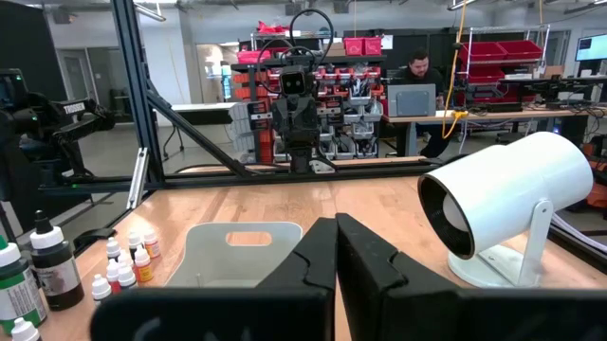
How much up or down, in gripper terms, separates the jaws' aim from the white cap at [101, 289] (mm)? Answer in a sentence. Offset is 186 mm down.
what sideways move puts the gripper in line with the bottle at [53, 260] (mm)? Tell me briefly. Something like 293 mm left.
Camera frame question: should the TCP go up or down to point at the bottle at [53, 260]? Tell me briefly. In the picture, down.
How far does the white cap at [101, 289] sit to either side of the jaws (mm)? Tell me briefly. Roughly 238 mm left.
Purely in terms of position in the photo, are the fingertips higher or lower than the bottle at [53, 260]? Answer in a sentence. The fingertips are higher in the photo.
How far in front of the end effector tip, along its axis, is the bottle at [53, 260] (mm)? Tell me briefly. Around 191 mm to go.
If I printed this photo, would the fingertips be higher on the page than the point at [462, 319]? Yes.
